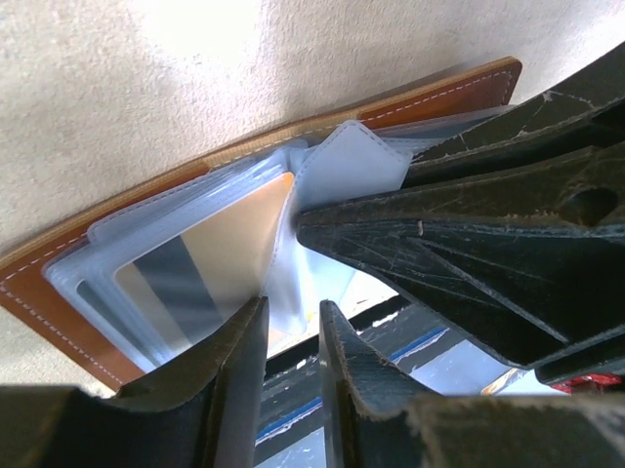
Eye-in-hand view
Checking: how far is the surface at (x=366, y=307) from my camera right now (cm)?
Roughly 23.1 cm.
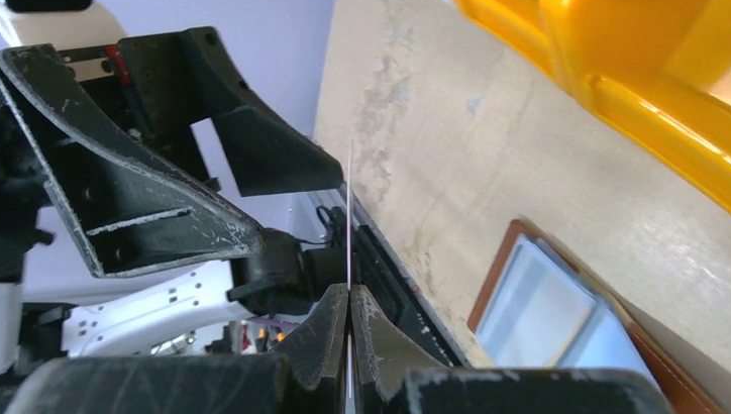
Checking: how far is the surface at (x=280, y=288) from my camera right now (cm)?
Roughly 43.6 cm.
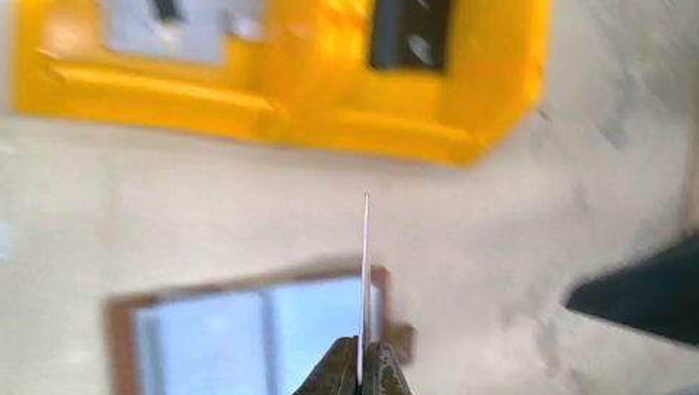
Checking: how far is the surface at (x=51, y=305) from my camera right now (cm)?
Roughly 30.7 cm.
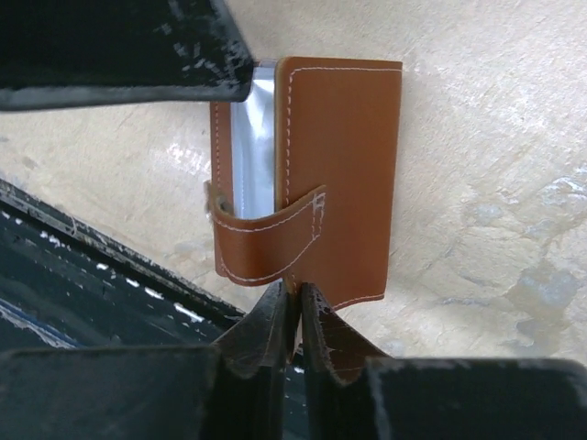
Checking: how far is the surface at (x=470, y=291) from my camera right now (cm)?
Roughly 18.3 cm.
